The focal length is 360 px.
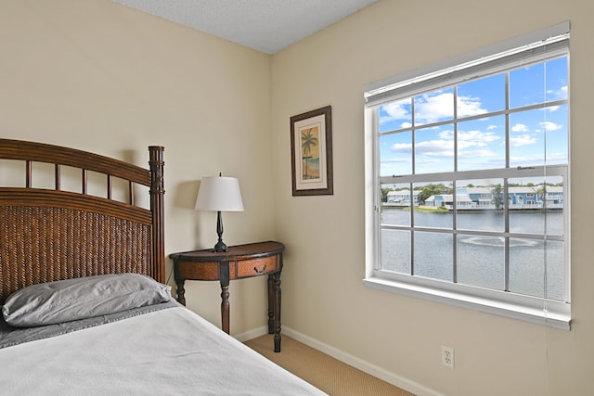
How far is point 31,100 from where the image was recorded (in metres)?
2.13

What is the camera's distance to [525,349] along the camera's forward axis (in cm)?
178

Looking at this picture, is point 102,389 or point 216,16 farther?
point 216,16

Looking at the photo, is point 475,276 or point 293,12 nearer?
point 475,276

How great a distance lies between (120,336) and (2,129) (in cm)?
143

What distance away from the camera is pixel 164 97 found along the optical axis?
2676 millimetres

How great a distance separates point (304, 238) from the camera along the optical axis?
3018 mm

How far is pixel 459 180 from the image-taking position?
2.11 meters

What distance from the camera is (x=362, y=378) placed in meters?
2.45

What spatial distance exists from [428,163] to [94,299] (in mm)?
2021

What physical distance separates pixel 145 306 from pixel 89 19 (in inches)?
73.4

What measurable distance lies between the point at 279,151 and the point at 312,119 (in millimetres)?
501

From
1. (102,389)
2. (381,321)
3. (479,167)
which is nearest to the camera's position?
(102,389)

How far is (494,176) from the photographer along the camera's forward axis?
1954 millimetres

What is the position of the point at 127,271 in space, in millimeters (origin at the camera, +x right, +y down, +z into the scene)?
(-1077, 466, 2295)

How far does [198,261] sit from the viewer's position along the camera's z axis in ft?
8.28

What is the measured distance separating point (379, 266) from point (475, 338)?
0.76m

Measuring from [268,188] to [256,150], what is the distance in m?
0.36

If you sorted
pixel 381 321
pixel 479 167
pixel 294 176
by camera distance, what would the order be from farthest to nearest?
pixel 294 176 → pixel 381 321 → pixel 479 167

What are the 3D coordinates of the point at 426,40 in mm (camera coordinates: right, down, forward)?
(774, -944, 2158)

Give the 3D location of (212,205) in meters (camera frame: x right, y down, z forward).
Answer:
(-0.61, 0.05, 2.61)

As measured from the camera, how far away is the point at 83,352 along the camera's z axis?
1.38 meters

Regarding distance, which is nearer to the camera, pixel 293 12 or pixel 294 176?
pixel 293 12
